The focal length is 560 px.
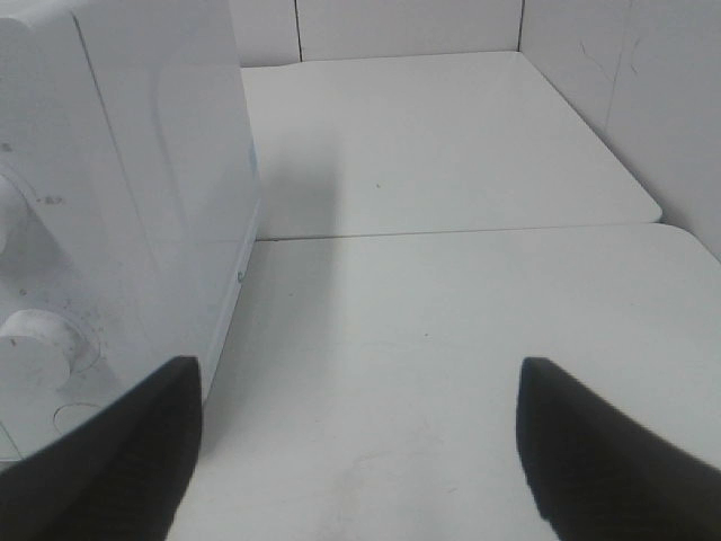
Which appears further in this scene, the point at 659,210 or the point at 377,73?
the point at 377,73

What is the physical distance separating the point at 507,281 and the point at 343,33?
0.69 m

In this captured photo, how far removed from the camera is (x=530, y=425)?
112 millimetres

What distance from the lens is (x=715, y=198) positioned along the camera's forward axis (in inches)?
18.93

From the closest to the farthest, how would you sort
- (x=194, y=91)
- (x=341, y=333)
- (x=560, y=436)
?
(x=560, y=436), (x=194, y=91), (x=341, y=333)

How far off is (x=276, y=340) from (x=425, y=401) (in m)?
0.12

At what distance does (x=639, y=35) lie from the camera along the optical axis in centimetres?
60.0

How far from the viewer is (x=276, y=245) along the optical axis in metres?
0.53

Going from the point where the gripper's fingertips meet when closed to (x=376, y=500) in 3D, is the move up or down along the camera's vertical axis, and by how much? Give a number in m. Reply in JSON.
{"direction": "down", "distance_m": 0.106}

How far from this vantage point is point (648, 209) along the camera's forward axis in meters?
0.56

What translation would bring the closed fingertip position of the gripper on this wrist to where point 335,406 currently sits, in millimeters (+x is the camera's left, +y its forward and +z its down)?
(17, 245, 70)

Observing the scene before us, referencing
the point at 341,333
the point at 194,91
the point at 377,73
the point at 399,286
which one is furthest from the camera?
the point at 377,73

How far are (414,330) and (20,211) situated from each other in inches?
10.82

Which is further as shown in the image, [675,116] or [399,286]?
[675,116]

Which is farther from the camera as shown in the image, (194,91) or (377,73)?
(377,73)

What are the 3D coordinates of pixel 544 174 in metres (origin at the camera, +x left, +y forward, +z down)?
(-0.204, 0.629, -0.084)

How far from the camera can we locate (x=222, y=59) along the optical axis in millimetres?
431

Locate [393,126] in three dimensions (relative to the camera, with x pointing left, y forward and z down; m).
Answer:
(-0.044, 0.765, -0.167)

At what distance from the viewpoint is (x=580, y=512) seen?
0.09m

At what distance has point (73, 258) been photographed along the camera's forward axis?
242 millimetres

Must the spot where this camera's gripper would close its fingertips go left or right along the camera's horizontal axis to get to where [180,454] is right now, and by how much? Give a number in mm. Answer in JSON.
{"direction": "left", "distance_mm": 34}

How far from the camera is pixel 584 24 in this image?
2.410 feet

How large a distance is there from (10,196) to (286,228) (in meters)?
0.34

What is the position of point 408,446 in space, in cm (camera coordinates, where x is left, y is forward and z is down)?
(-2.8, 33.8, 11.8)

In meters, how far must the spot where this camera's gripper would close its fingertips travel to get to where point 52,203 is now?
0.17

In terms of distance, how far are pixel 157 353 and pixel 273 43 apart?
0.84m

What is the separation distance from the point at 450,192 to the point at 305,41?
546 millimetres
